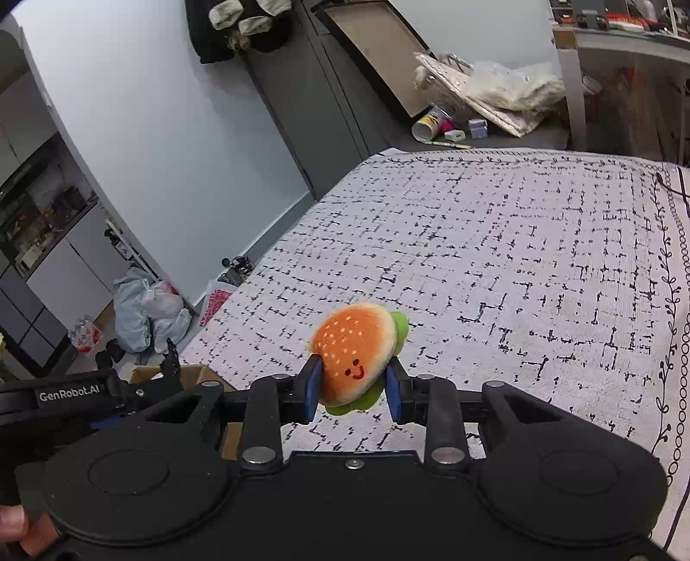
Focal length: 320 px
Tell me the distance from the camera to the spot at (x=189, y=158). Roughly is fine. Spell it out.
One hundred twenty-three centimetres
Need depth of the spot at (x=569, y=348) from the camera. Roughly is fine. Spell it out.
Twenty-three centimetres
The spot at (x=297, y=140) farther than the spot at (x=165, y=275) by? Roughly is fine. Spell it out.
Twenty-six centimetres
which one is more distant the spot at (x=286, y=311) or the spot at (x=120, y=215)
The spot at (x=120, y=215)
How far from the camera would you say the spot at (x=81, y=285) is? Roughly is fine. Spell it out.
One hundred seventy-eight centimetres
